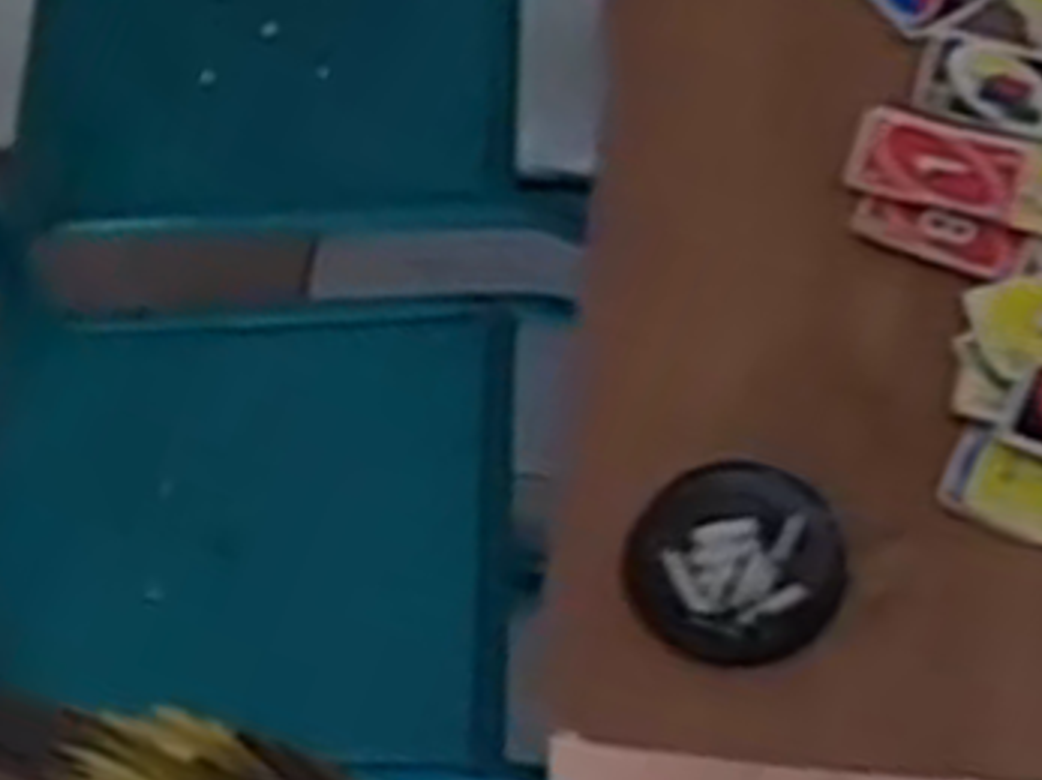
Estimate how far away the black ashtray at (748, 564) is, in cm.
99.2
